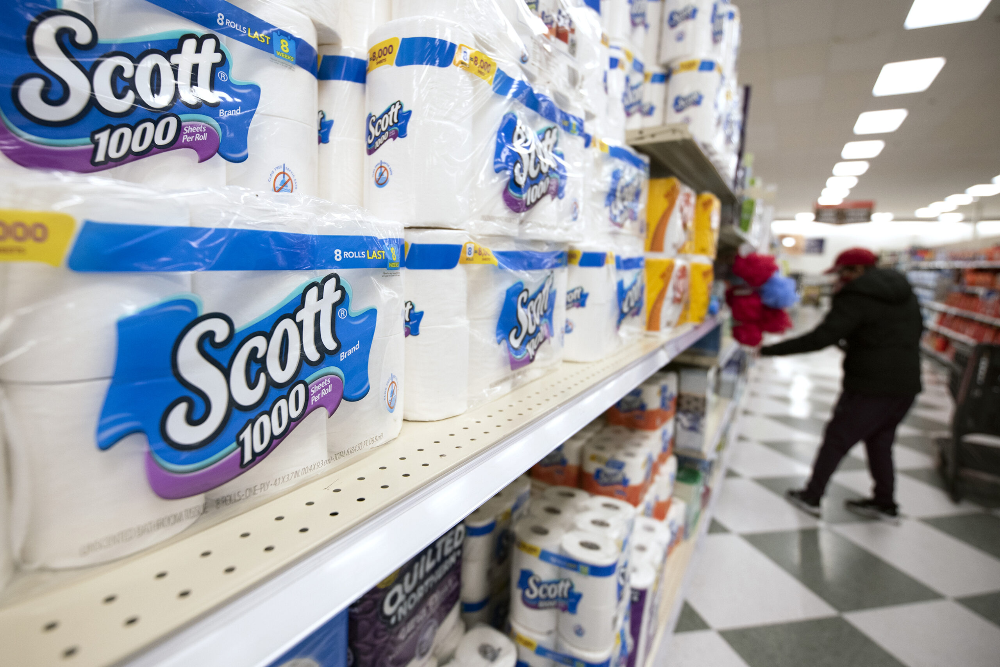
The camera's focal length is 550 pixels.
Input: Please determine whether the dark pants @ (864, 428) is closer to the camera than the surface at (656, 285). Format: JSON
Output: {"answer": false}
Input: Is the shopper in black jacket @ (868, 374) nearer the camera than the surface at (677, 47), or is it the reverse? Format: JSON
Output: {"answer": "surface at (677, 47)"}
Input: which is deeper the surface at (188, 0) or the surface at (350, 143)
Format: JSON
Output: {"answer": "surface at (350, 143)"}
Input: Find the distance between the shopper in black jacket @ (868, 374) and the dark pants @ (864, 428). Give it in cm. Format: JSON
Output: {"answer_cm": 35}
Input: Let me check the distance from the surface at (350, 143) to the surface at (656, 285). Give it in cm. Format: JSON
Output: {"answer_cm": 131}
